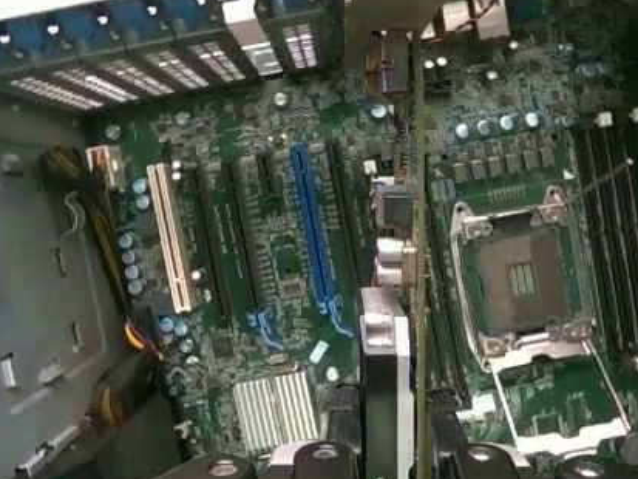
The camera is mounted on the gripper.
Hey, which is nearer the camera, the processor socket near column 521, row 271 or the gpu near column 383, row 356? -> The gpu.
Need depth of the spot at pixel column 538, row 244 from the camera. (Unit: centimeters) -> Depth: 35.4 cm.
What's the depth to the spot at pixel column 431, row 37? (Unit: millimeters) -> That's 337 mm.
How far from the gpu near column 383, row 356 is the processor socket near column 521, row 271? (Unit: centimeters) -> Somewhere around 24.5 cm.
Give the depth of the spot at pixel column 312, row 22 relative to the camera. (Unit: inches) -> Roughly 10.2 in.
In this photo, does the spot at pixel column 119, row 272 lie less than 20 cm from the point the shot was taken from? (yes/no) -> no
